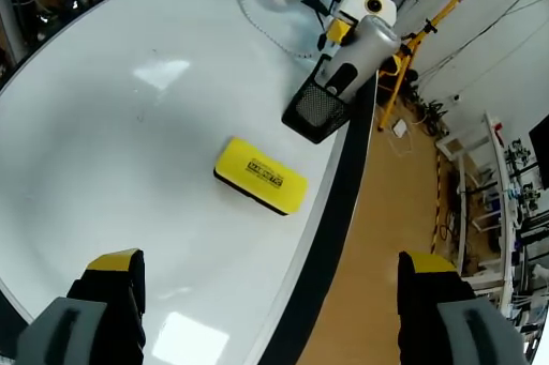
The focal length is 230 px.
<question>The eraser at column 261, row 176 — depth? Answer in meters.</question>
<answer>Estimated at 0.264 m.</answer>
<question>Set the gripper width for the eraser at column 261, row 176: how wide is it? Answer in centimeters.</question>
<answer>That'd be about 5.4 cm.</answer>
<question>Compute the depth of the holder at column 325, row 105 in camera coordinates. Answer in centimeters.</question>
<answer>That's 27.6 cm.</answer>
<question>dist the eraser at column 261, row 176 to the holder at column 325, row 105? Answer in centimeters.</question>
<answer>My estimate is 12.0 cm.</answer>
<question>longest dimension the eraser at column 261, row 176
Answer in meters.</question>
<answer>Estimated 0.114 m.</answer>
